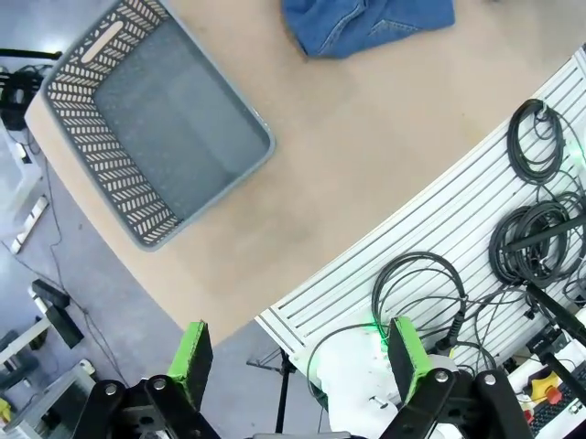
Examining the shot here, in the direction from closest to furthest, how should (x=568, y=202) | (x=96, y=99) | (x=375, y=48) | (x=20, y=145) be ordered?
(x=375, y=48) → (x=96, y=99) → (x=568, y=202) → (x=20, y=145)

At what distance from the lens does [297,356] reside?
710 millimetres

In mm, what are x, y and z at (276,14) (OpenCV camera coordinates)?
(-21, -311, 431)

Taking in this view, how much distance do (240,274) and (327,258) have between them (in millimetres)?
143

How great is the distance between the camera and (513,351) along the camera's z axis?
686 millimetres

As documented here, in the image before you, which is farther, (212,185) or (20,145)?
(20,145)

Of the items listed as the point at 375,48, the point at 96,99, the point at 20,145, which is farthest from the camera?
the point at 20,145

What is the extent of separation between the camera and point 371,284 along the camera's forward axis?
670mm

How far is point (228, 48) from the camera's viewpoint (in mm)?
448

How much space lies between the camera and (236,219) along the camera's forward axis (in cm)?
50.9

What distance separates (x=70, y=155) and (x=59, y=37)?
55.95 inches

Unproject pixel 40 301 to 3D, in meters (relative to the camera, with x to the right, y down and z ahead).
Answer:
(-1.529, 0.495, 1.566)

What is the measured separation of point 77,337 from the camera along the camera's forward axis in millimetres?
1575

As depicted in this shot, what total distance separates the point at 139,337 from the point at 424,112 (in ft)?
5.717

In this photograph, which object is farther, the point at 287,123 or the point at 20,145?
the point at 20,145

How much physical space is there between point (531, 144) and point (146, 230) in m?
0.756

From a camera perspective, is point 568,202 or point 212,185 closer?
point 212,185

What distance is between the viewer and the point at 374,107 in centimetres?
45.5

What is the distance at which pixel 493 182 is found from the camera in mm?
602

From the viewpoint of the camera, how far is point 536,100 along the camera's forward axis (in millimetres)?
535

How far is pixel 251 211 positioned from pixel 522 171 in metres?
0.565

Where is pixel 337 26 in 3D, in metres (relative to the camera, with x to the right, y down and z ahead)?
(0.060, -0.251, 0.376)

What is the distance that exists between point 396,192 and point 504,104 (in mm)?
243
